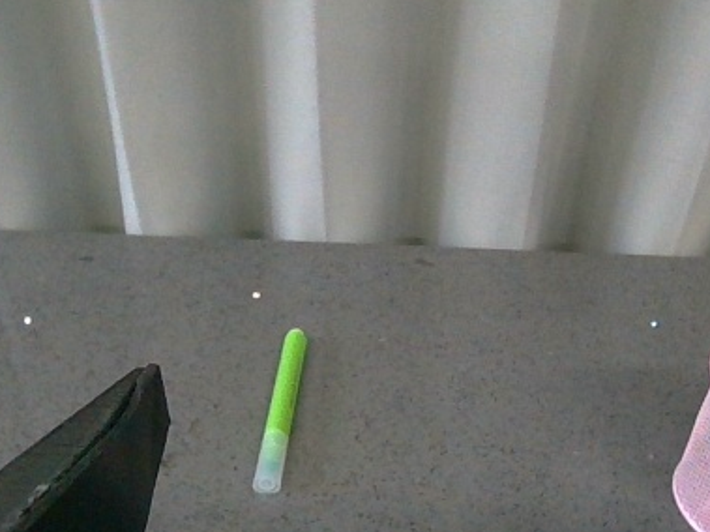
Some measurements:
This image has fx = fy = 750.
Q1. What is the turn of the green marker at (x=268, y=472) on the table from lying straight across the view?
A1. 86 degrees

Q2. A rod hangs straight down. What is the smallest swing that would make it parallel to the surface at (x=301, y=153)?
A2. 5 degrees

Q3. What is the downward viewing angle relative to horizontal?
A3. 34 degrees

